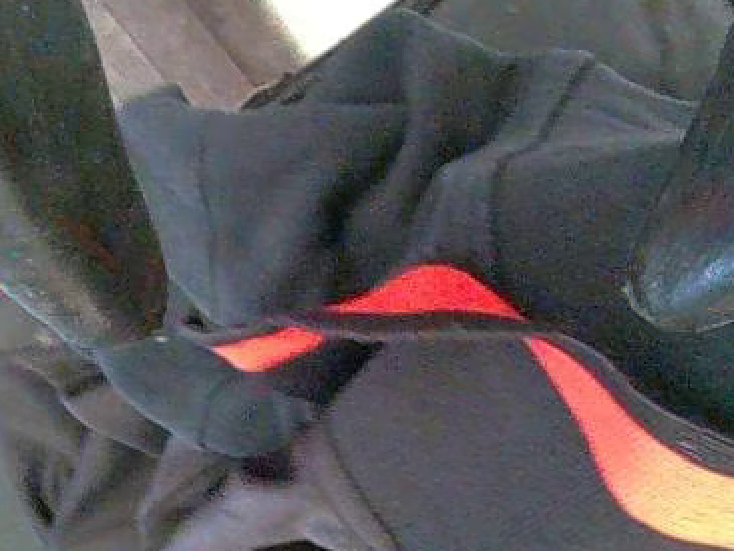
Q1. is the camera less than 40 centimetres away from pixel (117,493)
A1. yep

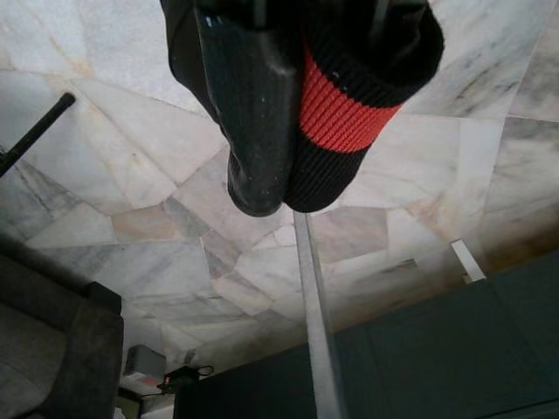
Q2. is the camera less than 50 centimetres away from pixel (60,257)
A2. nope

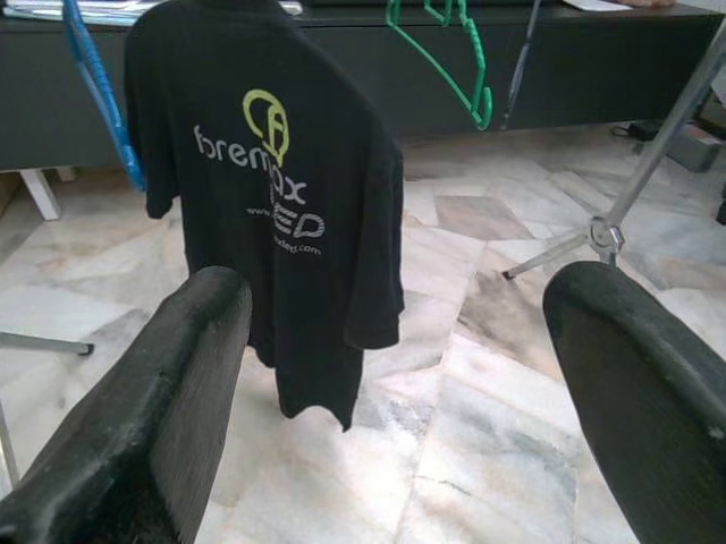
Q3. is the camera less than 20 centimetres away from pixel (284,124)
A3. nope

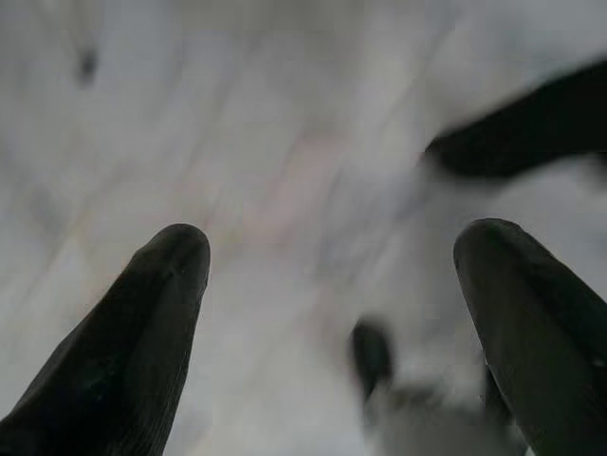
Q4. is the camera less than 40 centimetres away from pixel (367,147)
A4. nope

